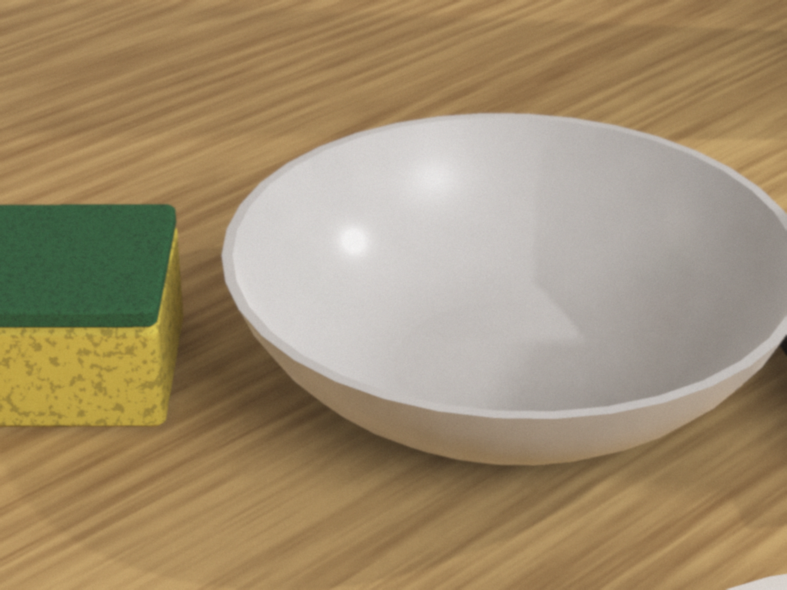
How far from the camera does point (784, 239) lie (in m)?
0.505

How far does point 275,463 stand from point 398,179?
0.113m

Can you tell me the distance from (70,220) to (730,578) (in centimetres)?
21.1

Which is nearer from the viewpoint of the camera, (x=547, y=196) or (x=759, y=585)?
(x=759, y=585)

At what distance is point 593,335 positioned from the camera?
20.97 inches

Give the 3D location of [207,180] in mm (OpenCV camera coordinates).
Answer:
(-64, -39, 620)

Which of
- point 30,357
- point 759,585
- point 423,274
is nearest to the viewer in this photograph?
point 759,585

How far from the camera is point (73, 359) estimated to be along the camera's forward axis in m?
0.487

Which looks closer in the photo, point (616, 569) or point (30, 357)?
point (616, 569)

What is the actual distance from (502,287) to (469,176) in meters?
0.038

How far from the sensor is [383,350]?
52.6cm

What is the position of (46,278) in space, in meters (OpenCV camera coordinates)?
(-0.095, -0.005, 0.492)

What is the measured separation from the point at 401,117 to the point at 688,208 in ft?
0.494

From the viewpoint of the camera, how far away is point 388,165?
0.558 m

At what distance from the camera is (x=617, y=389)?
0.510 m

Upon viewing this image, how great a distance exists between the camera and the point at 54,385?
0.491 m

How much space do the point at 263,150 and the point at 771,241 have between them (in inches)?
7.96

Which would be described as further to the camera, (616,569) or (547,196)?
(547,196)

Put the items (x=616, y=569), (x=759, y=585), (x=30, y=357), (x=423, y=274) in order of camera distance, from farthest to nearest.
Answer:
(x=423, y=274)
(x=30, y=357)
(x=616, y=569)
(x=759, y=585)

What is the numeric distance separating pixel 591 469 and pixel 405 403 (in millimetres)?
74

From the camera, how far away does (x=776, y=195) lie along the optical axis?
61.2 cm

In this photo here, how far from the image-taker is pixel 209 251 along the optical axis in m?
0.580

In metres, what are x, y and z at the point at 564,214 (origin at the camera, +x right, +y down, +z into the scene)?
(0.053, -0.025, 0.562)
